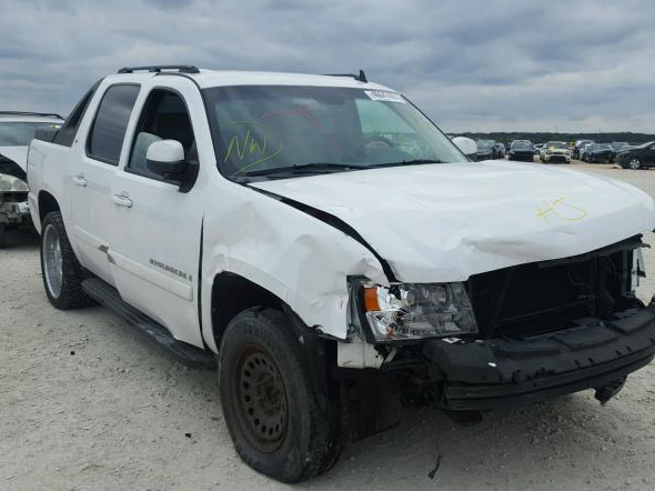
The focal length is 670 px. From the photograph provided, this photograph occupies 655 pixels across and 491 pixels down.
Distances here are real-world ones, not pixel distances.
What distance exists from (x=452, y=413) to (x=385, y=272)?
74cm

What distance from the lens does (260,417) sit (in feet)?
10.7

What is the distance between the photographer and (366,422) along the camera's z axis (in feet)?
9.69

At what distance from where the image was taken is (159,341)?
3.98 m

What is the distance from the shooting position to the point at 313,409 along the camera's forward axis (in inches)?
112

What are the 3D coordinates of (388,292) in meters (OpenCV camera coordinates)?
(0.23, 0.18, 2.56)

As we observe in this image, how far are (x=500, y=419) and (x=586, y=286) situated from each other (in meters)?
1.04

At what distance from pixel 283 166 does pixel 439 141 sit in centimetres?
141

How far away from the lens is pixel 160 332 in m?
4.12

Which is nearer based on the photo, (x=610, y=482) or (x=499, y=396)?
(x=499, y=396)

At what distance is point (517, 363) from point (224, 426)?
73.3 inches

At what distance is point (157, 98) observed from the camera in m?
4.33

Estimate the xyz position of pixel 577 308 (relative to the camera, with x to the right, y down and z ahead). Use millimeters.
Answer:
(1207, 302, 3211)

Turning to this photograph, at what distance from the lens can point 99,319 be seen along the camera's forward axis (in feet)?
19.1

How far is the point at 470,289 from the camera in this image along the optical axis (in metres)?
2.74

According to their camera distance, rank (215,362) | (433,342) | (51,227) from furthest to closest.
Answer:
(51,227)
(215,362)
(433,342)

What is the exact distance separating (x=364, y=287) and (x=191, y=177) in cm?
144

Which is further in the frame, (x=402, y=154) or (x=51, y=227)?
(x=51, y=227)

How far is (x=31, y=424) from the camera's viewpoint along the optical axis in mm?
3807

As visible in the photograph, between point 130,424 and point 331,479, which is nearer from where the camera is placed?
point 331,479

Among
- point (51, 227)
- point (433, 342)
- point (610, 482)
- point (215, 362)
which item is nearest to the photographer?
point (433, 342)

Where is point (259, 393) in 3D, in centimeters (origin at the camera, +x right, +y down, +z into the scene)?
(-33, 72, 324)

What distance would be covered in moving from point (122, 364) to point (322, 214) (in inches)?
103
